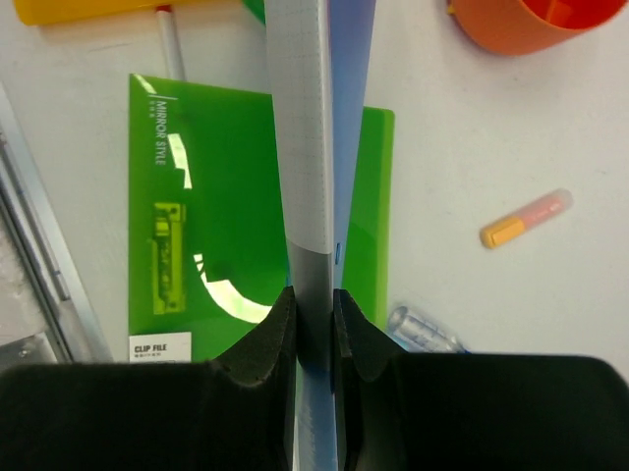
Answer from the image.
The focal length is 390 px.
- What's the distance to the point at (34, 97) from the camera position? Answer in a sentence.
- It's 0.322 metres away.
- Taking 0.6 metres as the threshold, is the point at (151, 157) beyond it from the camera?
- nope
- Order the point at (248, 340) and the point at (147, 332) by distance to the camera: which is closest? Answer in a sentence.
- The point at (248, 340) sits closer.
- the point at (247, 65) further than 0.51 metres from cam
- nope
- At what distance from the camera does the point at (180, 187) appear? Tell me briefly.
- Maybe 0.340 metres.
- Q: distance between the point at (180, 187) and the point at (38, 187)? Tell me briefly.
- Close to 0.121 metres.
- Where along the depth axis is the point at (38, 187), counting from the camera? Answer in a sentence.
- I'd say 0.332 metres.
